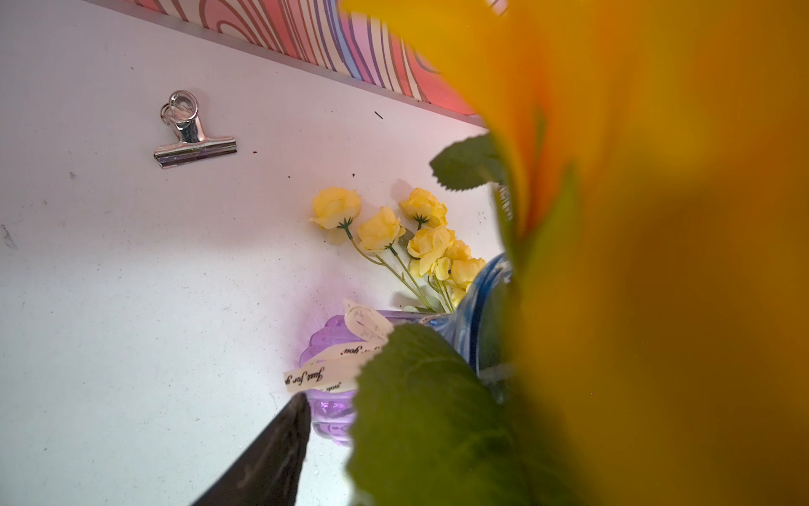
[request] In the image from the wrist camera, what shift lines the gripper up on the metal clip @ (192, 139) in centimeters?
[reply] Just 20 centimeters left and 5 centimeters up.
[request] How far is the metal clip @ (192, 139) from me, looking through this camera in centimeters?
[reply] Approximately 26 centimeters.
